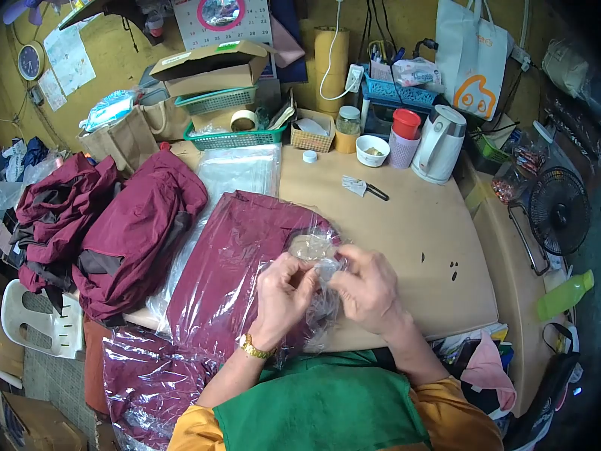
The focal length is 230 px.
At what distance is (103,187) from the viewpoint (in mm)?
463

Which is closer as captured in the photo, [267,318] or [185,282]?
[267,318]

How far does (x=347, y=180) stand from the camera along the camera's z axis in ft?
1.99

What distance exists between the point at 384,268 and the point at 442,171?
493 mm

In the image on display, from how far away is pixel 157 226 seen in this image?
1.436 ft

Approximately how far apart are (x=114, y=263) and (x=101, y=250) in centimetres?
6.1

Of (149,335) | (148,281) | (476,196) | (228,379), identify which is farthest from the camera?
(476,196)

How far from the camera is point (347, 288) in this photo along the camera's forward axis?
0.886ft

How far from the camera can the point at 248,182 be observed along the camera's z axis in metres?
0.60

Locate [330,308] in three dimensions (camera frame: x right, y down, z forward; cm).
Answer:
(4.9, 12.9, 34.5)

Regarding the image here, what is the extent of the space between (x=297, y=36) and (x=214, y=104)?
13.76 inches

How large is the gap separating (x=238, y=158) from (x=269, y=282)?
469mm

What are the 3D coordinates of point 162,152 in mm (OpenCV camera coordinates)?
(-428, -233, 607)

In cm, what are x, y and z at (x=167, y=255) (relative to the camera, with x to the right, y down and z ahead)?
(-29.4, 6.8, 45.0)

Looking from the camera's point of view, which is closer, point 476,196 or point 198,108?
point 198,108

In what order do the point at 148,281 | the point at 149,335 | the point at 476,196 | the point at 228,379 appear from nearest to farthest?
the point at 228,379 < the point at 148,281 < the point at 149,335 < the point at 476,196

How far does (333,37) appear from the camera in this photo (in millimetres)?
462

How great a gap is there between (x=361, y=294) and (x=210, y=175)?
1.749ft

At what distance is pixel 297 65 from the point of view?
64.6 cm

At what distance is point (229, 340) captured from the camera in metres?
0.36

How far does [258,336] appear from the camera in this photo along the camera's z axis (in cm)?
28.6

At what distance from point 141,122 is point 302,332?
767 mm

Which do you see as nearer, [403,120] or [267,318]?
[267,318]
